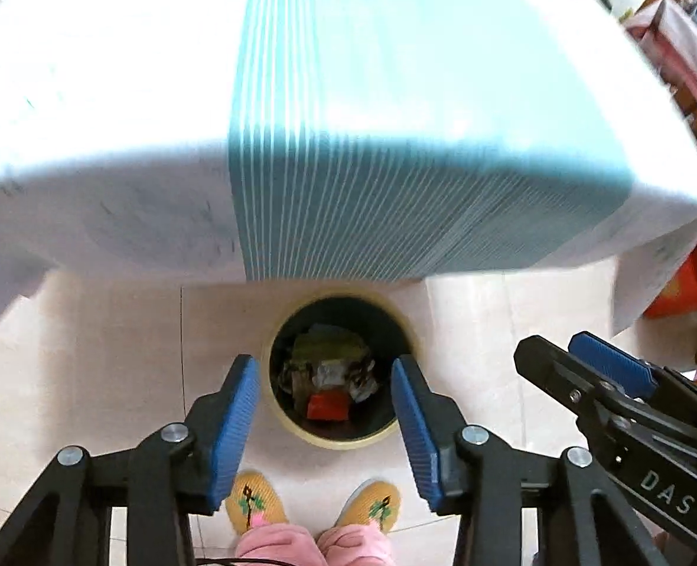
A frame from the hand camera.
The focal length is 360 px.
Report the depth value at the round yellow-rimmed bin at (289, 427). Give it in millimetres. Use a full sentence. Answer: In camera coordinates, the round yellow-rimmed bin at (289, 427) has a depth of 470mm.
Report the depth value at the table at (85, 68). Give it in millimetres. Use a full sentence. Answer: In camera coordinates, the table at (85, 68) has a depth of 117mm.
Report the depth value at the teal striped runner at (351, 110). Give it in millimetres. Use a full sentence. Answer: In camera coordinates, the teal striped runner at (351, 110) has a depth of 132mm.
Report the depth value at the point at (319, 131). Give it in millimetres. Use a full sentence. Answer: In camera coordinates, the point at (319, 131) has a depth of 127mm.
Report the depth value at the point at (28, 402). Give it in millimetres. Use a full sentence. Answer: In camera coordinates, the point at (28, 402) has a depth of 569mm.
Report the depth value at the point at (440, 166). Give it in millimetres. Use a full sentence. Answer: In camera coordinates, the point at (440, 166) has a depth of 144mm.
